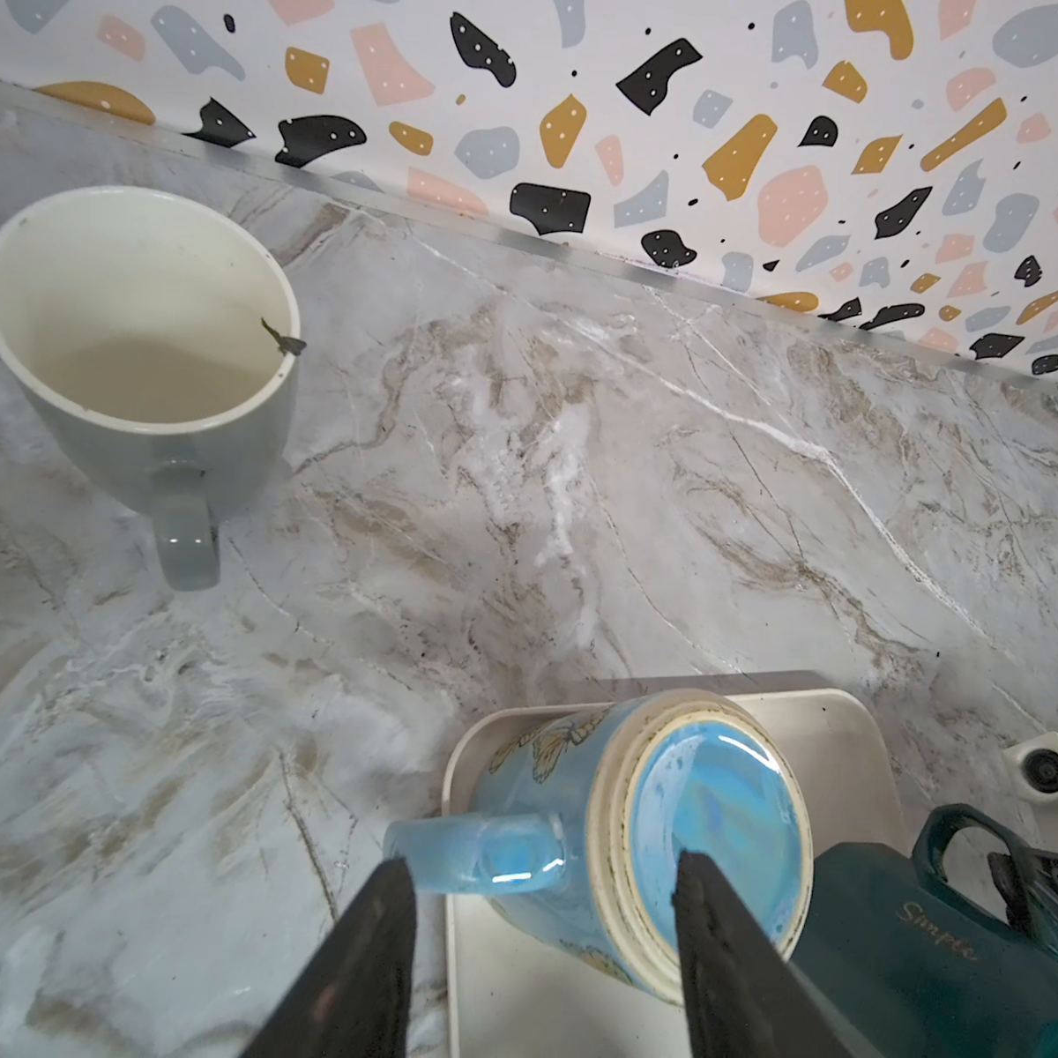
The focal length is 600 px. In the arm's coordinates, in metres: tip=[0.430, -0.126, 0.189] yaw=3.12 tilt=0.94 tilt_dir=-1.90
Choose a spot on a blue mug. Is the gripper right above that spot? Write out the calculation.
Blue mug: at (640, 780)
Spot straight below the gripper: (373, 863)
Error right in the image ≈ 0.055 m
Error up in the image ≈ 0.022 m
Image right, in the arm's axes = (cos(yaw), sin(yaw)) = (cos(3.12), sin(3.12)) = (-1.000, 0.022)
Image up, in the arm's axes = (-sin(yaw), cos(yaw)) = (-0.022, -1.000)
Move = error right * image right + error up * image up = 0.055 * (-1.000, 0.022) + 0.022 * (-0.022, -1.000) = (-0.055, -0.021) m
Goal = tip + move = (0.430, -0.126) + (-0.055, -0.021) = (0.375, -0.147) m
Distance to move = sqrt((-0.055)^2 + (-0.021)^2) = 0.059 m
Lined up (within 0.02 m)? 0.059 >= 0.02, so no
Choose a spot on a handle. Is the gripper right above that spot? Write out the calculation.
Handle: at (475, 853)
Spot straight below the gripper: (373, 863)
Error right in the image ≈ 0.013 m
Error up in the image ≈ 0.004 m
Image right, in the arm's axes = (cos(yaw), sin(yaw)) = (cos(3.12), sin(3.12)) = (-1.000, 0.022)
Image up, in the arm's axes = (-sin(yaw), cos(yaw)) = (-0.022, -1.000)
Move = error right * image right + error up * image up = 0.013 * (-1.000, 0.022) + 0.004 * (-0.022, -1.000) = (-0.013, -0.004) m
Goal = tip + move = (0.430, -0.126) + (-0.013, -0.004) = (0.417, -0.130) m
Distance to move = sqrt((-0.013)^2 + (-0.004)^2) = 0.014 m
Lined up (within 0.02 m)? 0.014 < 0.02, so yes
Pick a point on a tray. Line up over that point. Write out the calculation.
Tray: at (534, 1004)
Spot straight below the gripper: (373, 863)
Error right in the image ≈ 0.071 m
Error up in the image ≈ -0.051 m
Image right, in the arm's axes = (cos(yaw), sin(yaw)) = (cos(3.12), sin(3.12)) = (-1.000, 0.022)
Image up, in the arm's axes = (-sin(yaw), cos(yaw)) = (-0.022, -1.000)
Move = error right * image right + error up * image up = 0.071 * (-1.000, 0.022) + (-0.051) * (-0.022, -1.000) = (-0.070, 0.053) m
Goal = tip + move = (0.430, -0.126) + (-0.070, 0.053) = (0.360, -0.073) m
Distance to move = sqrt((-0.070)^2 + 0.053^2) = 0.088 m
Lined up before the move (within 0.02 m)? 0.088 >= 0.02, so no
